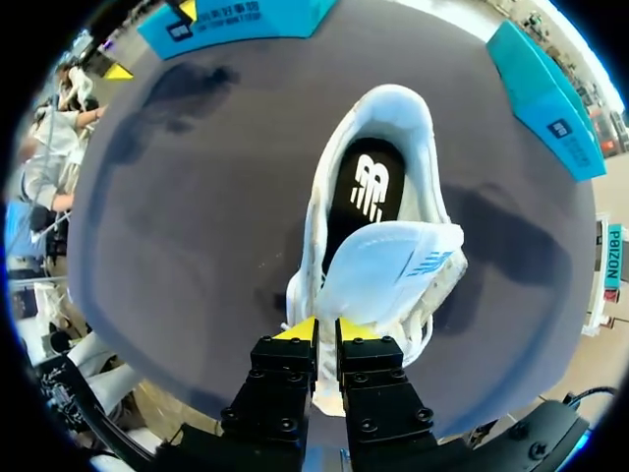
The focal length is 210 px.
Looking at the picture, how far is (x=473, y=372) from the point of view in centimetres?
21.2

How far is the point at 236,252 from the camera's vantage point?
20.9 centimetres

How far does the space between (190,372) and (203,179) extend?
267 millimetres

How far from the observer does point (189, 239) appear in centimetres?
20.8

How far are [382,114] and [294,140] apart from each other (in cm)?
12.5

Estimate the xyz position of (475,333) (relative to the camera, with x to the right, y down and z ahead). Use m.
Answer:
(0.203, 0.127, 0.212)

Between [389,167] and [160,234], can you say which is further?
[160,234]

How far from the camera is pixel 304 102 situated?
21.3 cm

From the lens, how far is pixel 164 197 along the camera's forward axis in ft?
0.682

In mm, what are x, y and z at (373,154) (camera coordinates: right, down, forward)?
(40, -76, 167)

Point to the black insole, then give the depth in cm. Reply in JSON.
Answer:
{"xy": [367, 192], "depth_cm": 16.8}

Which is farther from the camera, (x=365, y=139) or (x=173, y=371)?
(x=173, y=371)

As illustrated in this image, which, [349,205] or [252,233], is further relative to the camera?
[252,233]

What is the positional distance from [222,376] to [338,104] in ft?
1.238

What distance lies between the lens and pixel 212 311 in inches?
8.14

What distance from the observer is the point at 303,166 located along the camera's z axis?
0.212m

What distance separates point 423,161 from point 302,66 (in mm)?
235

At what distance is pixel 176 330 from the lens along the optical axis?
20.5 centimetres
